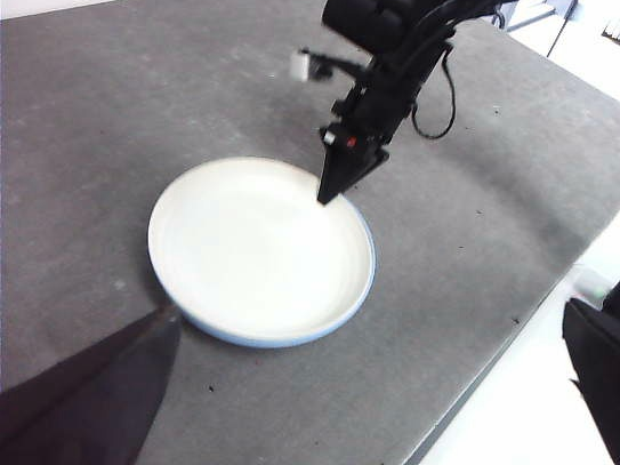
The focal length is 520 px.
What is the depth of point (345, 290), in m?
0.521
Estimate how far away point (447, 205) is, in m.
0.679
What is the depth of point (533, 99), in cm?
93.4
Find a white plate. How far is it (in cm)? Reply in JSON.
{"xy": [267, 267], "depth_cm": 51.5}
